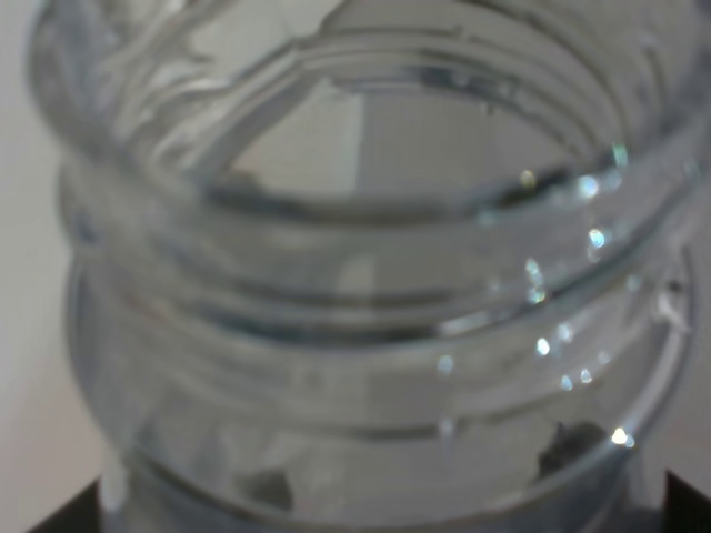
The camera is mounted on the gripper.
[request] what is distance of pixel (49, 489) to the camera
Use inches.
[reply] 12.7 in
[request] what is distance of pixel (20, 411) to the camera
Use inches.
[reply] 11.5 in
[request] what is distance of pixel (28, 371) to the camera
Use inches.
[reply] 11.5 in
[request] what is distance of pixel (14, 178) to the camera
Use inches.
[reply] 10.0 in
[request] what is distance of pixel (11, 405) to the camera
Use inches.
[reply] 11.3 in
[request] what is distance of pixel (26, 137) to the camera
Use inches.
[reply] 9.9 in
